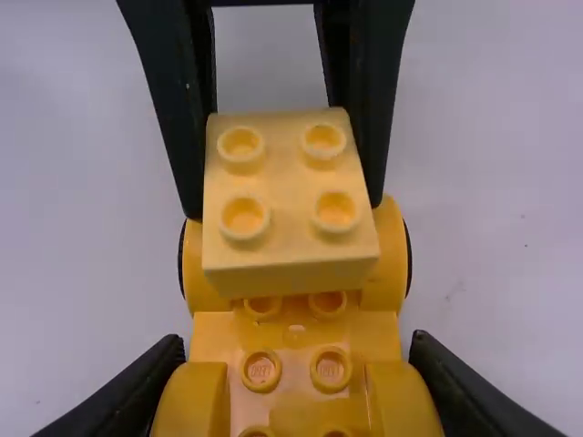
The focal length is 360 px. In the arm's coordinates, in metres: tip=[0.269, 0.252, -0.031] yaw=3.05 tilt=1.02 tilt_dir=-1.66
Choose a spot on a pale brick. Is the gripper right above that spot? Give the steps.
Pale brick: at (290, 197)
Going straight down, the gripper lands at: (295, 353)
Gap right in the image ≈ -0.001 m
Gap up in the image ≈ 0.021 m
Image right, in the arm's axes = (cos(yaw), sin(yaw)) = (cos(3.05), sin(3.05)) = (-0.996, 0.091)
Image up, in the arm's axes = (-sin(yaw), cos(yaw)) = (-0.091, -0.996)
Move = gap right × image right + gap up × image up = -0.001 × (-0.996, 0.091) + 0.021 × (-0.091, -0.996) = (-0.001, -0.021) m
Target = tip + move = (0.269, 0.252) + (-0.001, -0.021) = (0.268, 0.231) m
Length of the move = √((-0.001)² + (-0.021)²) = 0.021 m
Lined up (within 0.02 m)? 0.021 ≥ 0.02, so no
